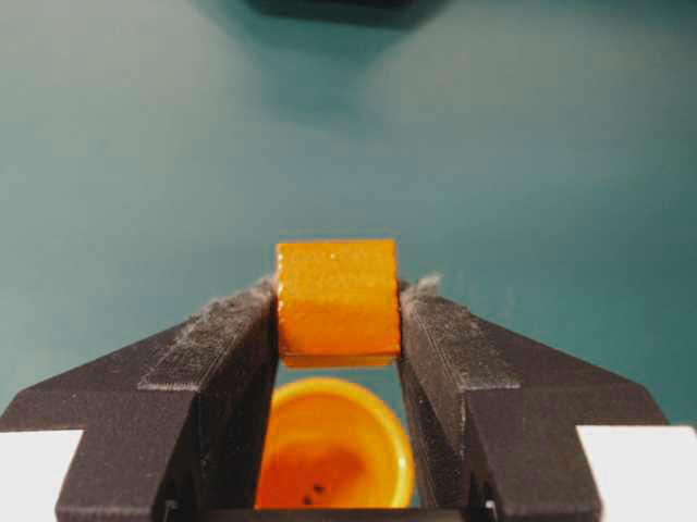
The distance between the camera and the cup at pixel (x=332, y=446) comes out to 28.4 centimetres.
Measured from the camera, the closer of the orange block at pixel (x=335, y=299) and the point at (x=195, y=165) is the orange block at pixel (x=335, y=299).
The point at (x=656, y=204) is at a depth of 38.3 centimetres.
